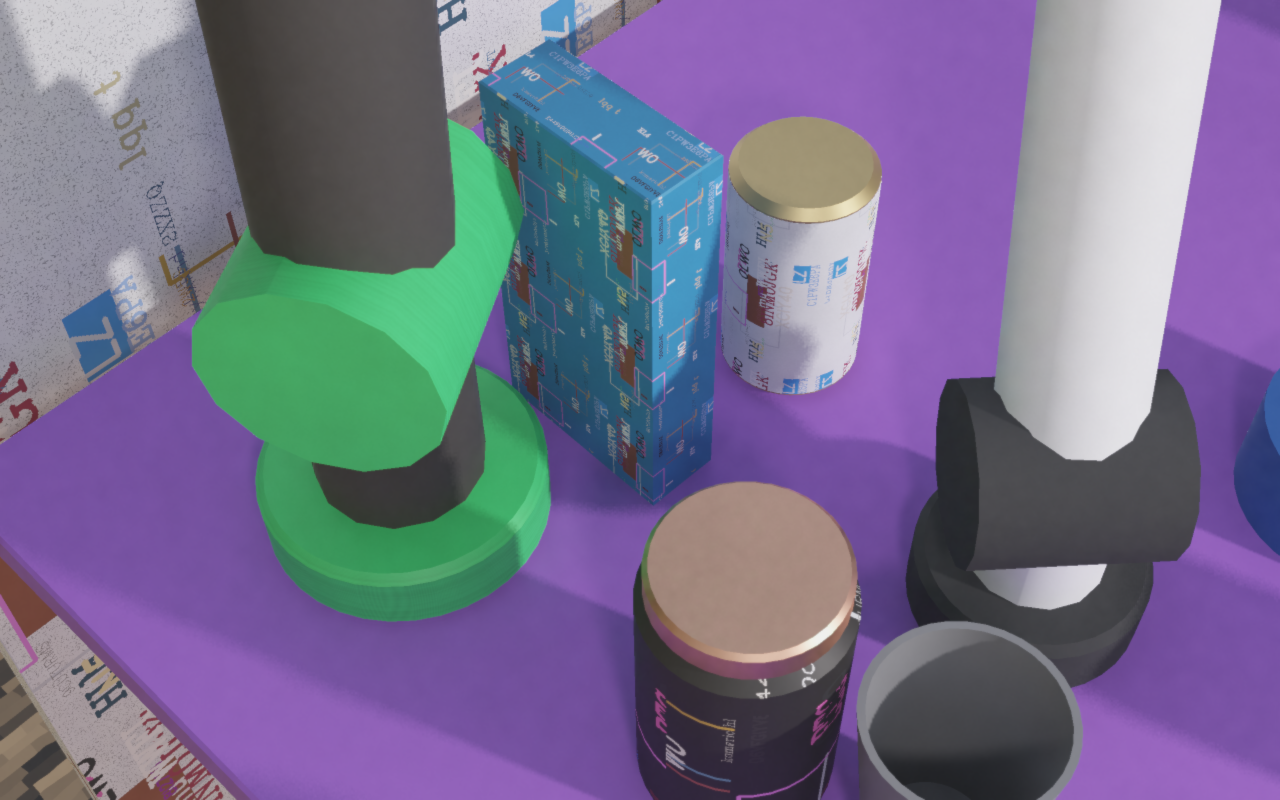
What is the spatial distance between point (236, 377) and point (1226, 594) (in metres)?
0.424

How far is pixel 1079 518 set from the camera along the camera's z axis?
0.585 meters

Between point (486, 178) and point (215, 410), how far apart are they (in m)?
0.226

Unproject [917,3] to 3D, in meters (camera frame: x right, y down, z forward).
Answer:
(0.165, -0.236, 0.951)

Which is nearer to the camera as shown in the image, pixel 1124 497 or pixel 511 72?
pixel 1124 497

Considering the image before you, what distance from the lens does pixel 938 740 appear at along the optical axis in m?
0.610

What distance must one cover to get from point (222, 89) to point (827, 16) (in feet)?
1.684

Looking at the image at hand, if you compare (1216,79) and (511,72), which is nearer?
(511,72)

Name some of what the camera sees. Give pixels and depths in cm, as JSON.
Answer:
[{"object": "can", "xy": [797, 253], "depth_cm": 68.2}, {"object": "jar", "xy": [743, 645], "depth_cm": 51.6}]

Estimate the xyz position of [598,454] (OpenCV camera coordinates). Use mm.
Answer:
(-19, 25, 733)

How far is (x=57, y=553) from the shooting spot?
708mm

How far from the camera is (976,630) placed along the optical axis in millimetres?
562

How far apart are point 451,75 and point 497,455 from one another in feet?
0.948

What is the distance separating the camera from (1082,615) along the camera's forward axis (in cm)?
64.2

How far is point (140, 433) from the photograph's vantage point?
0.750m

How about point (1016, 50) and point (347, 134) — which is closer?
point (347, 134)

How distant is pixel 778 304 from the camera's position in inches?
27.92

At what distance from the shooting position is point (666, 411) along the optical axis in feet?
2.220
